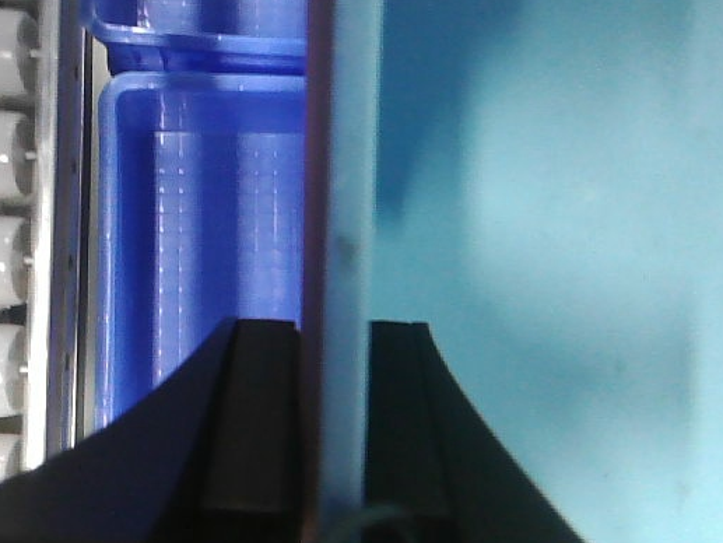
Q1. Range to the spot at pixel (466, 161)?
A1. That's 18.0cm.

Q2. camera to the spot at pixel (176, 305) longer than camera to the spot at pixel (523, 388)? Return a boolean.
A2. True

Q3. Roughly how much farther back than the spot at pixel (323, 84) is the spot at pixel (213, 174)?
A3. That's about 63.1cm.

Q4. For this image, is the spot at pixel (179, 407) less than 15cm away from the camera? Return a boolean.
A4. True

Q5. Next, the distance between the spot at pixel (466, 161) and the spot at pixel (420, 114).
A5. Around 1.8cm, point to point.

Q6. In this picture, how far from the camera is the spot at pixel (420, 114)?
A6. I'd estimate 18.4cm.

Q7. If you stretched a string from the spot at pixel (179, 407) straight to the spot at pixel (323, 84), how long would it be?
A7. Estimated: 4.5cm.

